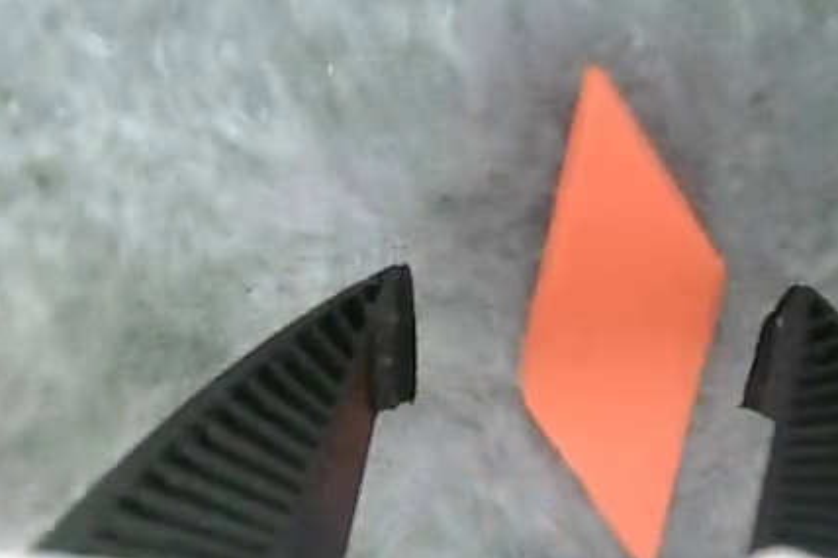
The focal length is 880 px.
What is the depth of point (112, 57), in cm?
13.2
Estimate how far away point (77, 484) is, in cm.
13.8
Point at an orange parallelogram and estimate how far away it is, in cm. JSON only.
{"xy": [629, 290], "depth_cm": 12.6}
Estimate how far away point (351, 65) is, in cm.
13.2
